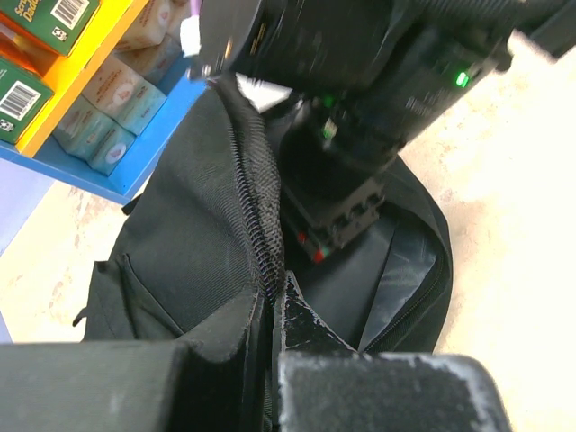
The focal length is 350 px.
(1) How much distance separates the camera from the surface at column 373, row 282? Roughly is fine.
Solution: That's 28 cm.
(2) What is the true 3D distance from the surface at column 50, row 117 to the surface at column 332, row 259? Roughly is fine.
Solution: roughly 33 cm
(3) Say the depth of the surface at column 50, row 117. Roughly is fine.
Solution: I'd estimate 36 cm.
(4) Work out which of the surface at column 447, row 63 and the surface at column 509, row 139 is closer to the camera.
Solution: The closer one is the surface at column 447, row 63.
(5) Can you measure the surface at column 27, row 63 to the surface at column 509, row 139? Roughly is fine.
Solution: About 49 cm apart.
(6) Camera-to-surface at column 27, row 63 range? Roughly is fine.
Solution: Around 38 cm.
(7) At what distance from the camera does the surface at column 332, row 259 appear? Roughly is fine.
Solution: I'd say 31 cm.
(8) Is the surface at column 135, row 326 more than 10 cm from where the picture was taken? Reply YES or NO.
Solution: YES
